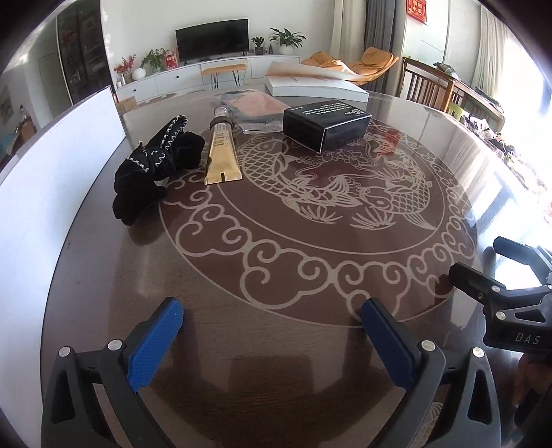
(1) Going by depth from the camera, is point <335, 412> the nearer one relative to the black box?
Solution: Yes.
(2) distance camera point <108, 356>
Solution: 54 mm.
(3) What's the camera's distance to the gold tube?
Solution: 192 mm.
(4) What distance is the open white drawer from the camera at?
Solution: Not found.
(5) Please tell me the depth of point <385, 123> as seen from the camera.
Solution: 284 mm.
